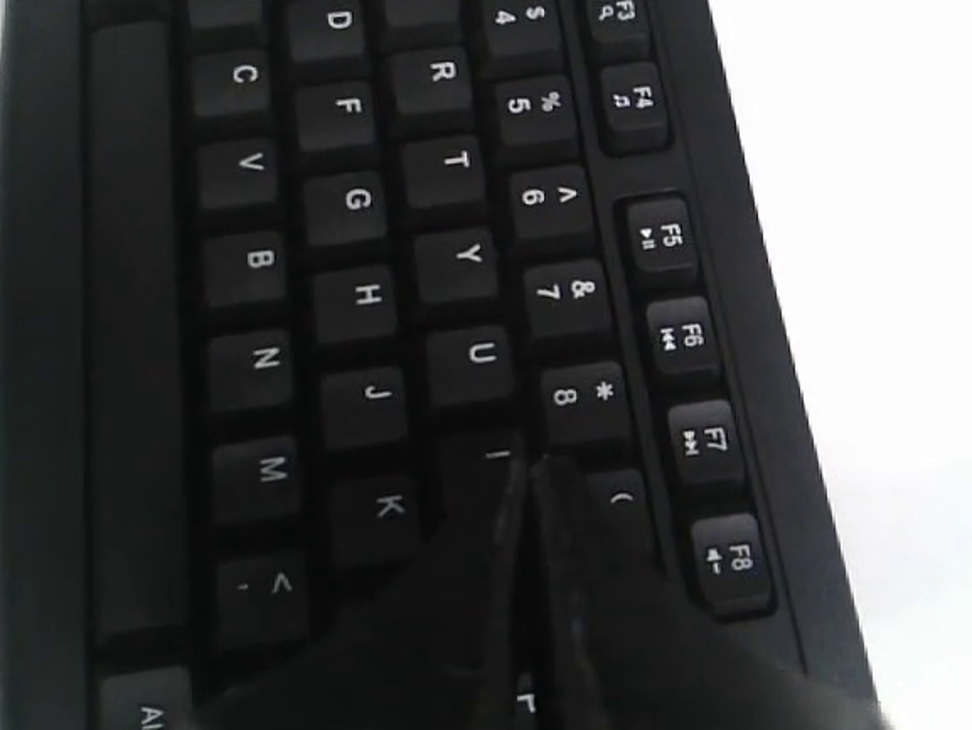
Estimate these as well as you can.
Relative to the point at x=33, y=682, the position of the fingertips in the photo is higher.
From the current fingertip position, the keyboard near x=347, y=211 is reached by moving 32 millimeters left, 40 millimeters up and 51 millimeters forward.
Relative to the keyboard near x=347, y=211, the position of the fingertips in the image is lower.
